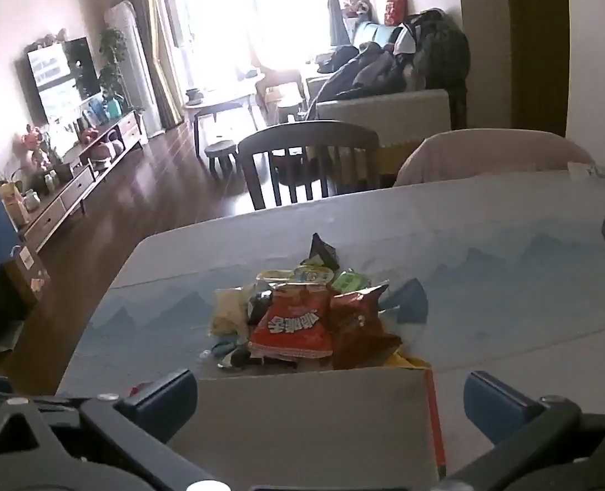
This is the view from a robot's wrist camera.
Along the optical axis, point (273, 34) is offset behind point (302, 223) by 3.8 metres.
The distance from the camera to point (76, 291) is 2.3 metres.
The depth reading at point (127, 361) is 0.6 metres.
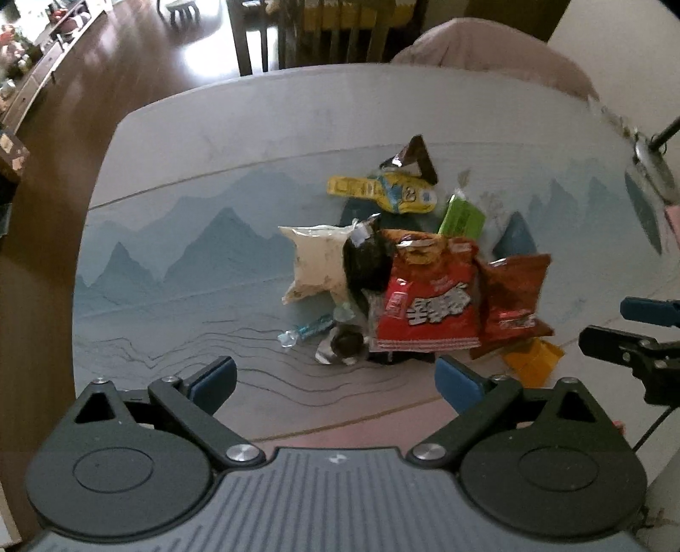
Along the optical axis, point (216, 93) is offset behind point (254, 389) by 0.1 metres.
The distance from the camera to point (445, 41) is 0.6 metres.
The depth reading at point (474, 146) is 0.4 metres.
